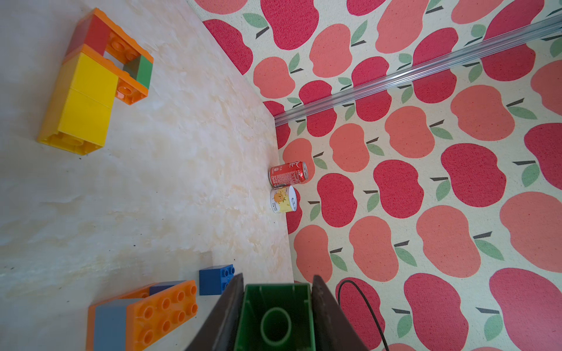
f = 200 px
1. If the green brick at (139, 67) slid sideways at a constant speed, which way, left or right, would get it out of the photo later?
Right.
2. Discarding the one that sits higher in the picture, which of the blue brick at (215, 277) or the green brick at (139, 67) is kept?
The blue brick.
